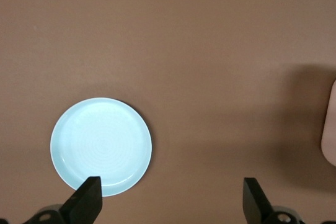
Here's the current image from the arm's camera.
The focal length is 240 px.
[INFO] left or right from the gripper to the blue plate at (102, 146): left
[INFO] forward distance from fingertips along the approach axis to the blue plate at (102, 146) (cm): 29.2
